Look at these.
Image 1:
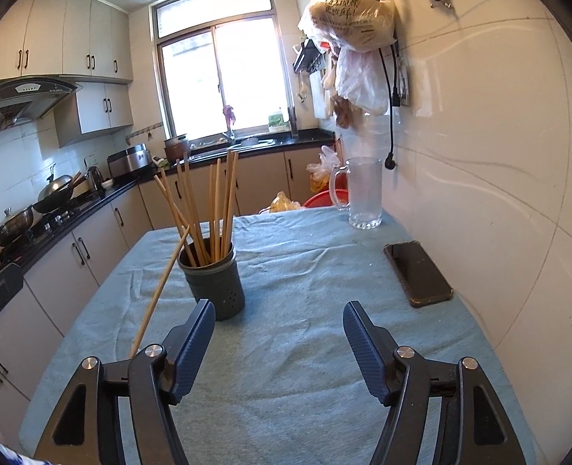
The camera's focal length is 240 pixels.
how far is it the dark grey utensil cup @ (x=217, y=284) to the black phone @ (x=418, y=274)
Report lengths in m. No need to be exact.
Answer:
0.3 m.
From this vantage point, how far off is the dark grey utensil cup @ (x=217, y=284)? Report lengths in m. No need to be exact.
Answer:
0.3 m.
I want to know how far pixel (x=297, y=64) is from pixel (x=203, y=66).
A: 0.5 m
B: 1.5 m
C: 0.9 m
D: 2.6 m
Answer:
C
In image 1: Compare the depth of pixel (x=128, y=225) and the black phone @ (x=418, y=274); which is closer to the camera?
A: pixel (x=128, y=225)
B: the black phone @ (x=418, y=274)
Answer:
B
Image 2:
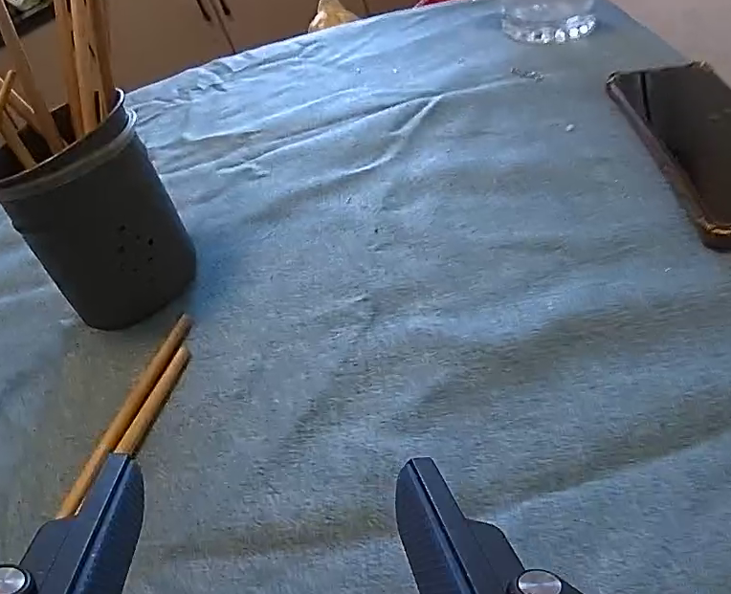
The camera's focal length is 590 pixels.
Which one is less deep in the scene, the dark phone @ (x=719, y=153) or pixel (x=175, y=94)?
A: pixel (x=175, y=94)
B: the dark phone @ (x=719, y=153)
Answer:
B
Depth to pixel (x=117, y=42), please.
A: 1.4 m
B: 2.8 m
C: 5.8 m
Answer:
A
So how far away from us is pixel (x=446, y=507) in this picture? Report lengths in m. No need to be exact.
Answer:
0.1 m.
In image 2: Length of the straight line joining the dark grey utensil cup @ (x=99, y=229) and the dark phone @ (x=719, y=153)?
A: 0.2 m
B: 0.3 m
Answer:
B
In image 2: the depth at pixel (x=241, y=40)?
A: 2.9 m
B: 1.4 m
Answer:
B
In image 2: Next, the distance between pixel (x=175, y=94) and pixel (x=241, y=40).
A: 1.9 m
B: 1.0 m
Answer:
B
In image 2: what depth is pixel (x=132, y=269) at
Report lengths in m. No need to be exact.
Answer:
0.3 m.
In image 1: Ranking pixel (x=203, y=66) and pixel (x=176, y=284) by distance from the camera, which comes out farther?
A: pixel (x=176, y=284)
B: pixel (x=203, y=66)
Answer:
B
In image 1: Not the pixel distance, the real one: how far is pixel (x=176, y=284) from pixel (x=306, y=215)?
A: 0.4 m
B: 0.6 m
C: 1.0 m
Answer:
A
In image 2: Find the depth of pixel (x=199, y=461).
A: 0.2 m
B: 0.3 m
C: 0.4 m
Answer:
A
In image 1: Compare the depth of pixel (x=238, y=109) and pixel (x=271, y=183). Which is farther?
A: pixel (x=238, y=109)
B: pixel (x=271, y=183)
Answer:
A
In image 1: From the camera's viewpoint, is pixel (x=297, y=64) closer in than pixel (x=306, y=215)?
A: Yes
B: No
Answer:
B
